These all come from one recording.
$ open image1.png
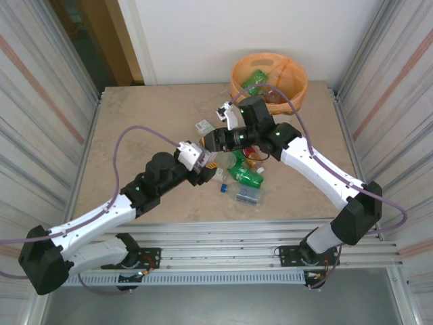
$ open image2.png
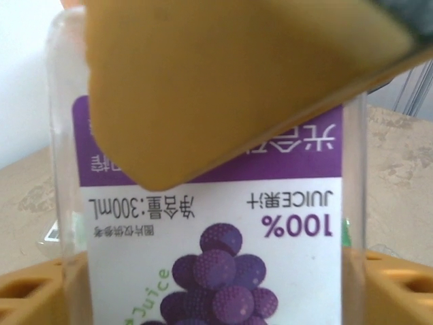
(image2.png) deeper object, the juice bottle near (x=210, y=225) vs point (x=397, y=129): point (x=397, y=129)
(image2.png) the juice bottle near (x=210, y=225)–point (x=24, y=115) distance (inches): 24.9
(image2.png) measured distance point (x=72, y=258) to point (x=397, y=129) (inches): 24.3
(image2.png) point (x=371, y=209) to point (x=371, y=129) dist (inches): 8.5
